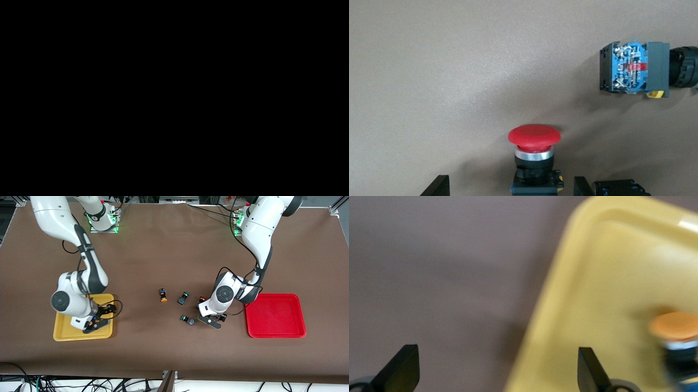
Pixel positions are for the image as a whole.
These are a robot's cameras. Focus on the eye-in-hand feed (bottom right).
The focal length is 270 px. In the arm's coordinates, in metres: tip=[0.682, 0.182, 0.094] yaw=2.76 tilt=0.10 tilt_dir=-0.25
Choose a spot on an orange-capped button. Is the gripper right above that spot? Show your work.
Orange-capped button: pixel (681, 354)
Spot straight below the gripper: (516, 303)
Offset right in the picture ≈ 0.137 m
Offset up in the picture ≈ -0.031 m
Picture right, in the arm's axes = (cos(yaw), sin(yaw)) = (cos(2.76), sin(2.76)) = (-0.928, 0.372)
Picture up, in the arm's axes = (-sin(yaw), cos(yaw)) = (-0.372, -0.928)
Move = offset right * picture right + offset up * picture up = 0.137 * (-0.928, 0.372) + (-0.031) * (-0.372, -0.928) = (-0.116, 0.080) m
Goal = tip + move = (0.682, 0.182) + (-0.116, 0.080) = (0.566, 0.262) m
Length of the move = sqrt((-0.116)^2 + 0.080^2) = 0.141 m
Lined up (within 0.02 m)? 0.141 >= 0.02, so no
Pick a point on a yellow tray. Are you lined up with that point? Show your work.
Yellow tray: pixel (608, 267)
Spot straight below the gripper: (516, 303)
Offset right in the picture ≈ 0.084 m
Offset up in the picture ≈ 0.036 m
Picture right, in the arm's axes = (cos(yaw), sin(yaw)) = (cos(2.76), sin(2.76)) = (-0.928, 0.372)
Picture up, in the arm's axes = (-sin(yaw), cos(yaw)) = (-0.372, -0.928)
Move = offset right * picture right + offset up * picture up = 0.084 * (-0.928, 0.372) + 0.036 * (-0.372, -0.928) = (-0.091, -0.002) m
Goal = tip + move = (0.682, 0.182) + (-0.091, -0.002) = (0.591, 0.180) m
Length of the move = sqrt((-0.091)^2 + (-0.002)^2) = 0.091 m
Lined up (within 0.02 m)? 0.091 >= 0.02, so no
